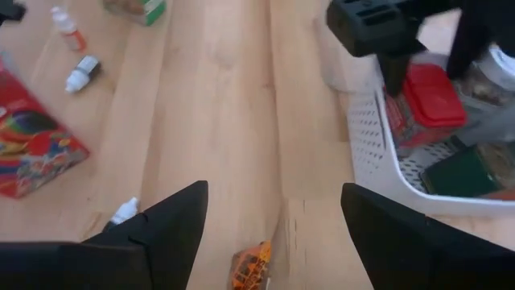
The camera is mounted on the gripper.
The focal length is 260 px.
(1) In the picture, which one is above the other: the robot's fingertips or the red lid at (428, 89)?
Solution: The red lid at (428, 89).
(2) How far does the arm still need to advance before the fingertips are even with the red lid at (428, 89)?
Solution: 13.9 centimetres.
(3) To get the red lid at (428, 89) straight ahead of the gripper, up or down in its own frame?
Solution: Up.
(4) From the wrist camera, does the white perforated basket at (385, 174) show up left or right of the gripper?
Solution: Right.
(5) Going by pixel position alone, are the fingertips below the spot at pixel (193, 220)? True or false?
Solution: False.
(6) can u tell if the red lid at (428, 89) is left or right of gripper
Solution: Right.
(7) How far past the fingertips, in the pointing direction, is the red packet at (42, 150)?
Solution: 10.4 centimetres.
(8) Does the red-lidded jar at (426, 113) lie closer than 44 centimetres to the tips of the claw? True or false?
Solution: True.
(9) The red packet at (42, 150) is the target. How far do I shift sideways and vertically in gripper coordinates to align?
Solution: 18.8 centimetres left, then 2.3 centimetres down.
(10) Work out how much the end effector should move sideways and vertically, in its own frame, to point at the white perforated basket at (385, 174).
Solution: 9.9 centimetres right, then 4.4 centimetres down.
